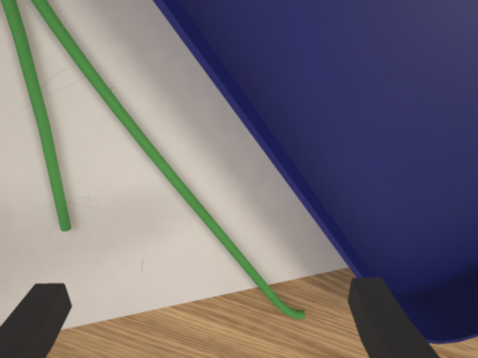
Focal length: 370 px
tool tip to the spot at pixel (125, 344) along axis - 7.6 centimeters
tool tip to the spot at pixel (21, 224) along axis - 7.7 centimeters
tool tip to the spot at pixel (312, 323) along axis - 7.7 centimeters
the spot at pixel (125, 344) above/below tool axis (wrist cam) - down by 12.4 centimeters
the spot at pixel (21, 224) L-R distance from jaws - left by 10.6 centimeters
the spot at pixel (125, 344) offset left or right of the fingertips - left by 6.4 centimeters
